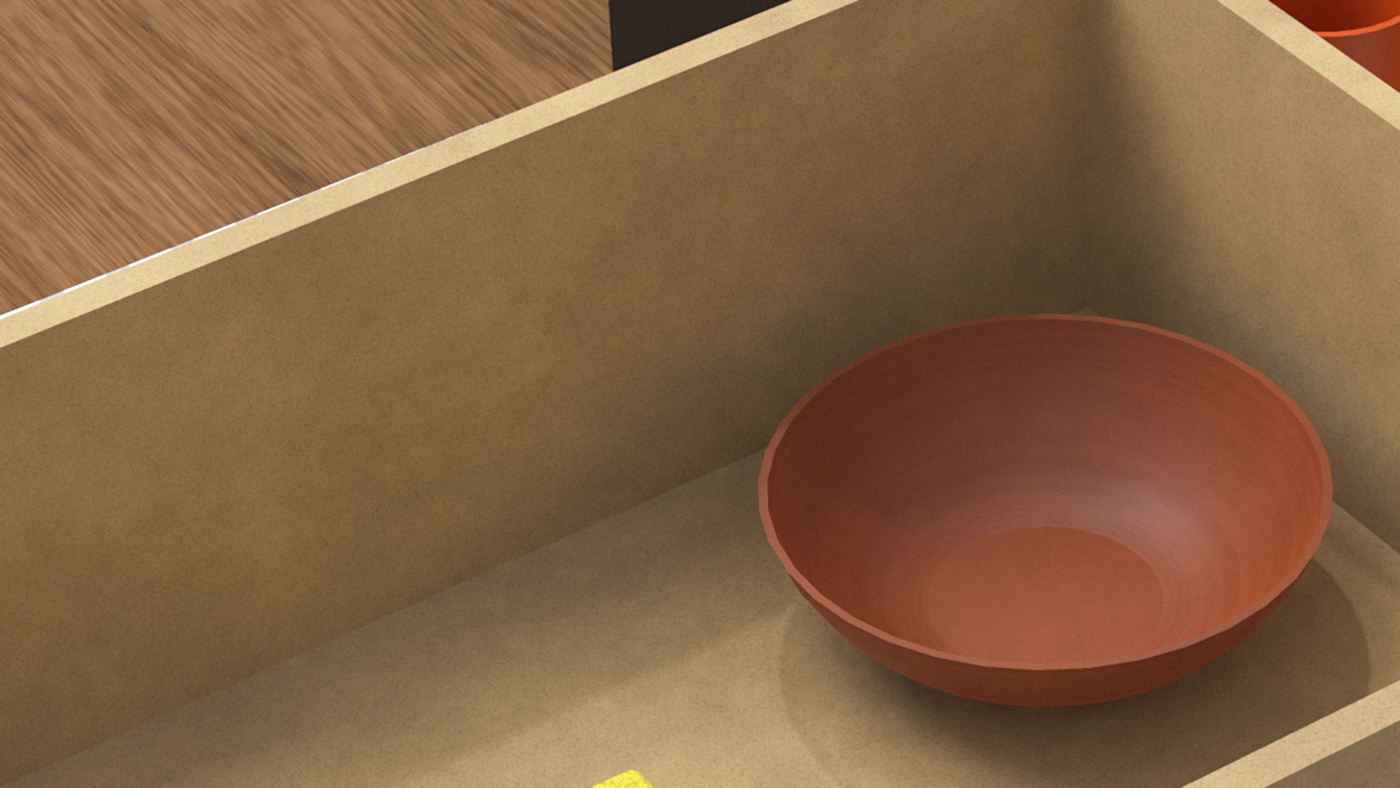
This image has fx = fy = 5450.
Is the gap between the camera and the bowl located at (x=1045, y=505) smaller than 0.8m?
No.

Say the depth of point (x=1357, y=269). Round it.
~1.8m.

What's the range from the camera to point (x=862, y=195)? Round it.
~1.8m.

